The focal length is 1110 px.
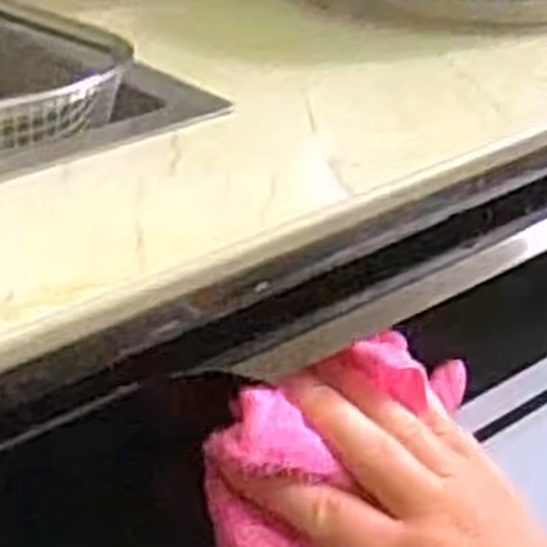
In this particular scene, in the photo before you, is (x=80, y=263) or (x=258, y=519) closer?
(x=80, y=263)

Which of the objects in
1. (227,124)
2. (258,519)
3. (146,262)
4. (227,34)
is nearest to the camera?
(146,262)

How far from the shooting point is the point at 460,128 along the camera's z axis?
0.456m

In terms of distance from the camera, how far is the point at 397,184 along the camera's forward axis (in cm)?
42.7

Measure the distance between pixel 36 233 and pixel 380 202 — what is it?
127mm

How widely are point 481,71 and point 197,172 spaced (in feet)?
0.537

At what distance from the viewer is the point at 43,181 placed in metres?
0.437

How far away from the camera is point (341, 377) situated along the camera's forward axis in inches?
17.01

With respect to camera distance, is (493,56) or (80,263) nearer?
(80,263)

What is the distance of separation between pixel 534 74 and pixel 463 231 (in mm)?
90

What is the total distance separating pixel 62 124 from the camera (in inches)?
18.18

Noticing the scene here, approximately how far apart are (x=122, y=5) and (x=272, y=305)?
370 millimetres

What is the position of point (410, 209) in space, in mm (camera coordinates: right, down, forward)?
(55, -26, 443)

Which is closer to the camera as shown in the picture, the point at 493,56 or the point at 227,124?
the point at 227,124

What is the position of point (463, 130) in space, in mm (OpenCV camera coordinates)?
(79, -59, 456)

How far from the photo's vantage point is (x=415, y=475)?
414mm

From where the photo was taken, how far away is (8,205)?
16.45 inches

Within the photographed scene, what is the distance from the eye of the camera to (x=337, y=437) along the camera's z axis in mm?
414

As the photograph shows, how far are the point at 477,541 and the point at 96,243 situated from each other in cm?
18.0

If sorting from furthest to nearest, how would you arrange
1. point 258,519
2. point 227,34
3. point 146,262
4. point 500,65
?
point 227,34 > point 500,65 > point 258,519 > point 146,262

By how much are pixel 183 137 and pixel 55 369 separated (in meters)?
0.120

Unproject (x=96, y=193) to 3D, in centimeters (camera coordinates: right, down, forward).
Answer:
(-6.6, -3.0, 42.3)

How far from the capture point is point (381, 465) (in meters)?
0.414
